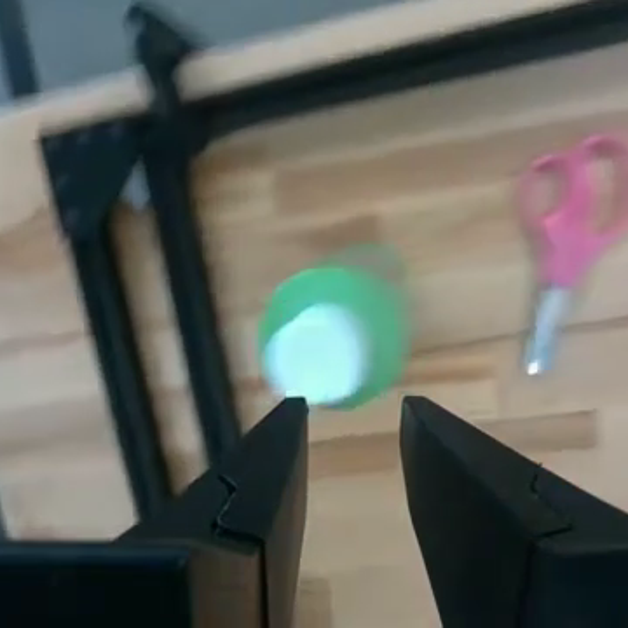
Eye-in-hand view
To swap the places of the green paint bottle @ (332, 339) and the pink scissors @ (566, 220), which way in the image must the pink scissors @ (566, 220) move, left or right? Left
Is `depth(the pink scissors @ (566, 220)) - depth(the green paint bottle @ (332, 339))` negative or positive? Positive
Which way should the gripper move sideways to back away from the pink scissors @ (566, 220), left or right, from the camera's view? Left
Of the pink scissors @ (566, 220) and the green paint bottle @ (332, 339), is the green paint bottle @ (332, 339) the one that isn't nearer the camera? No
